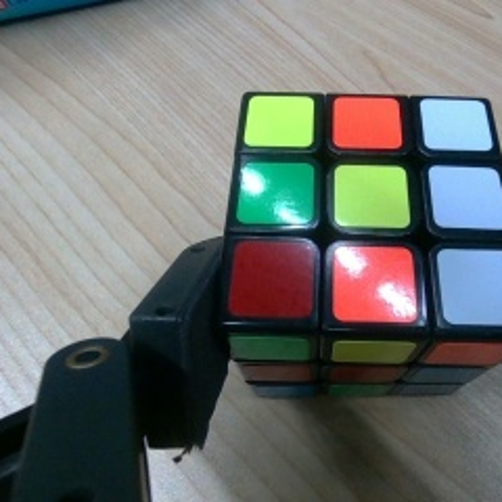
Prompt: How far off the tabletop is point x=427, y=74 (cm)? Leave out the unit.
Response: 0.0

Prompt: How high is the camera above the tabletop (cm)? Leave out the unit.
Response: 13.0

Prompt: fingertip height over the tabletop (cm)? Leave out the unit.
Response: 2.7

